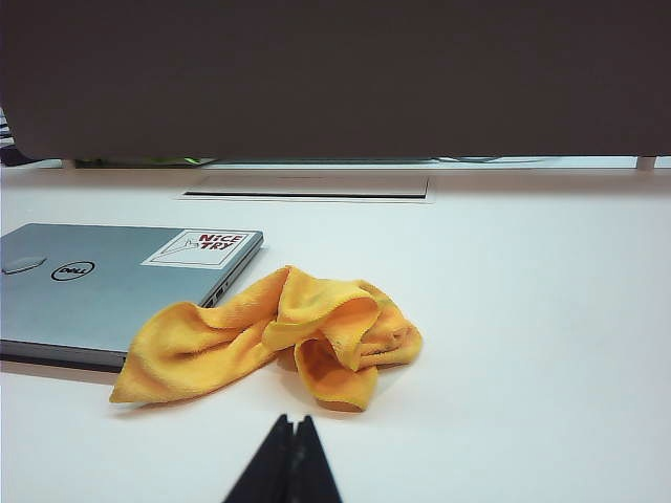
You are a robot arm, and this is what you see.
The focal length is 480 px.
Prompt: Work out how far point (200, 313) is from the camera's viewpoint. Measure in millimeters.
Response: 375

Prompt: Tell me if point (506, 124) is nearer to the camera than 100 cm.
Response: Yep.

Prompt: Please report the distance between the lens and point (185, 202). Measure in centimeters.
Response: 70.0

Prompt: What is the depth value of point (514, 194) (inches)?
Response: 25.4

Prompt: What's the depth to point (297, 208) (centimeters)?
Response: 65.3

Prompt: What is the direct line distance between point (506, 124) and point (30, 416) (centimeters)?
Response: 65.9

